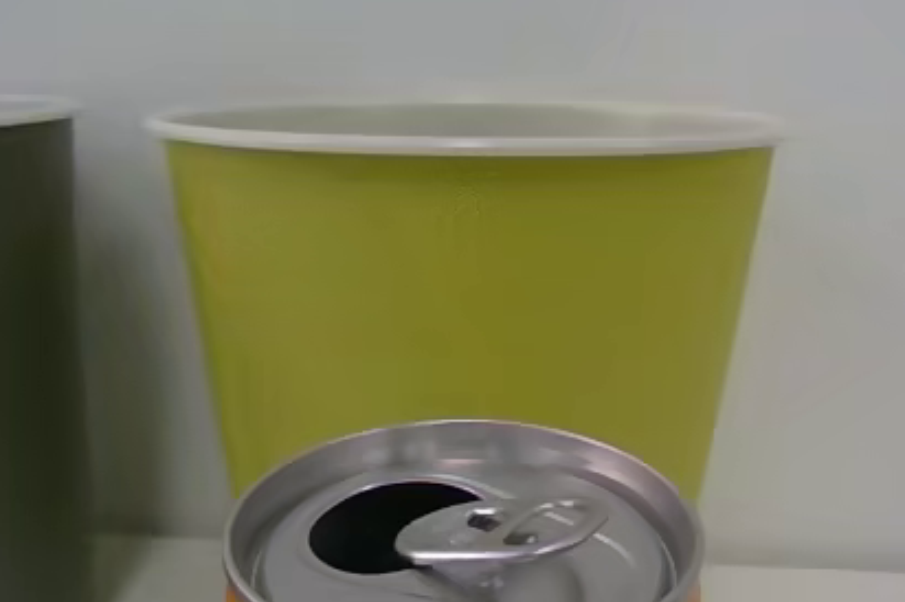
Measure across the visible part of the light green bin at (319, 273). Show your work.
Physical span ~ 15.8 cm
Edges: (196, 294), (738, 302)
Span in the image = sqrt((738 - 196)**2 + (302 - 294)**2) = 542 px
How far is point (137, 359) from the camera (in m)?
0.429
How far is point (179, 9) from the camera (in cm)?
36.3
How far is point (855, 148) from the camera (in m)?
0.366
